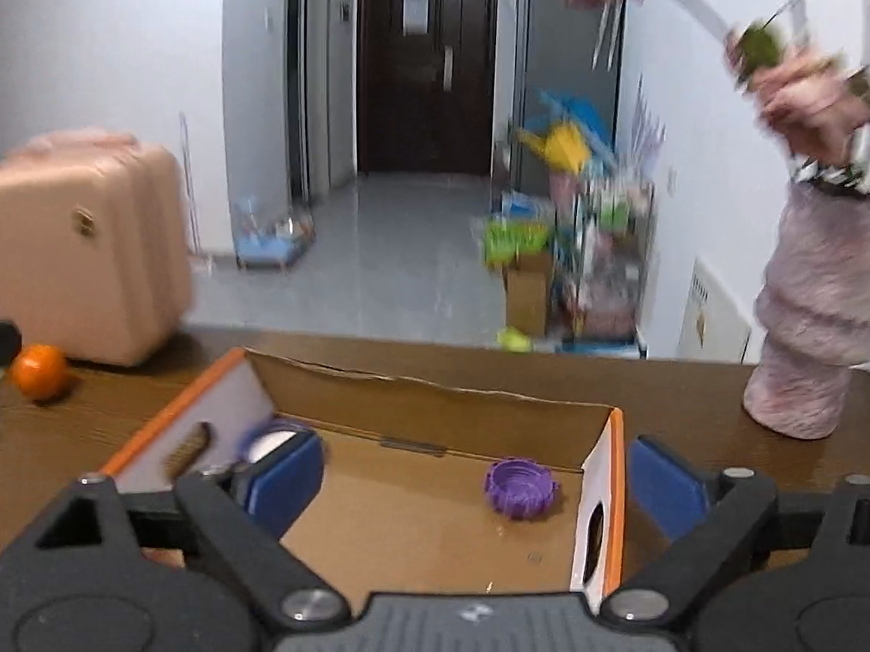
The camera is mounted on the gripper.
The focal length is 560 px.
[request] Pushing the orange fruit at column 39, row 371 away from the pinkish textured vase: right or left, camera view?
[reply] left
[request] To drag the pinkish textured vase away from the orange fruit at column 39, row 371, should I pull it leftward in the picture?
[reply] no
